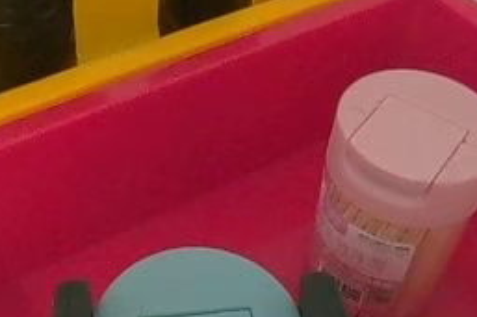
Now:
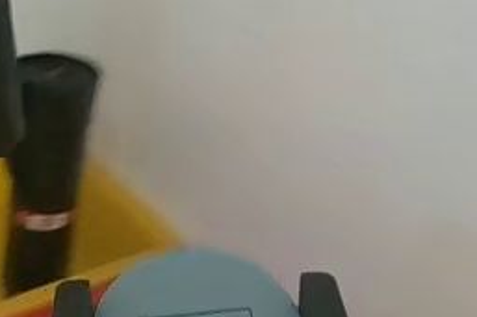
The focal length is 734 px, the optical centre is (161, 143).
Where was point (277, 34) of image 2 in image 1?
out of view
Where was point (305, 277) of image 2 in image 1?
on the gripper
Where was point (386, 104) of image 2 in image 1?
out of view
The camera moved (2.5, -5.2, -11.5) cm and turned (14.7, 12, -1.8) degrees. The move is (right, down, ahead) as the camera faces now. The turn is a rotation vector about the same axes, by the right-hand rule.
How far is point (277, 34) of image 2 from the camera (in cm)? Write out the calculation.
In image 1: out of view, so can't triangulate
Estimated depth ≈ 36.9 cm
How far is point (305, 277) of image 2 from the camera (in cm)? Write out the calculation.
In image 1: it moves with the camera, so can't triangulate
Estimated depth ≈ 16.6 cm
